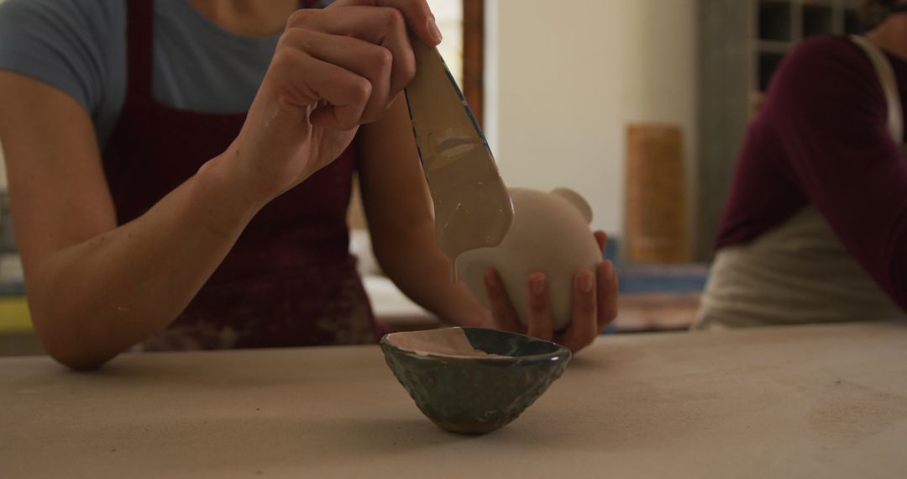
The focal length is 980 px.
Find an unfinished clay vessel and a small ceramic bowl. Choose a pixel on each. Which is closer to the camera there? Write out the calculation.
Unfinished clay vessel: pixel (537, 250), depth ≈ 79.6 cm
Small ceramic bowl: pixel (474, 373), depth ≈ 60.6 cm
Compare the depths: 60.6 < 79.6
Closer to the camera: small ceramic bowl
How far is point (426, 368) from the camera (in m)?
0.61
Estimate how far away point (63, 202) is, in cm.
81.2
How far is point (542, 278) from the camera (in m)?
0.79
